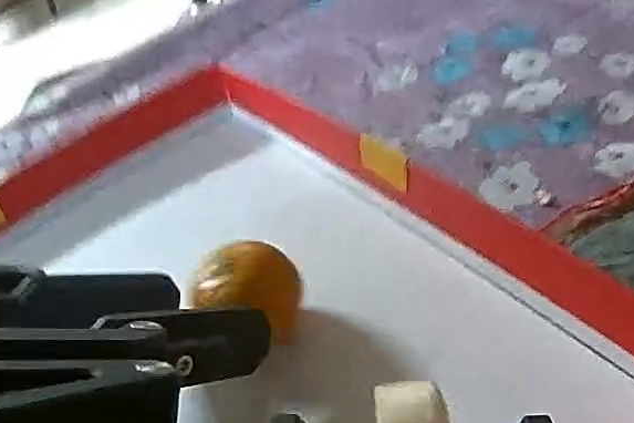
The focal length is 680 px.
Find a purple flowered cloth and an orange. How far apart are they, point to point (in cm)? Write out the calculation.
Purple flowered cloth: at (543, 44), depth ≈ 31.9 cm
Orange: at (241, 274), depth ≈ 19.0 cm
Offset in the image plane ≈ 16.0 cm
Depth offset = 31.9 − 19.0 = 12.9 cm
Distance = √(offset in the image plane² + depth offset²) = √(16.0² + 12.9²) = 20.6 cm
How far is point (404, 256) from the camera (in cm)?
22.5
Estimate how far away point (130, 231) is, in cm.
26.0
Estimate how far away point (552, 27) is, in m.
0.330
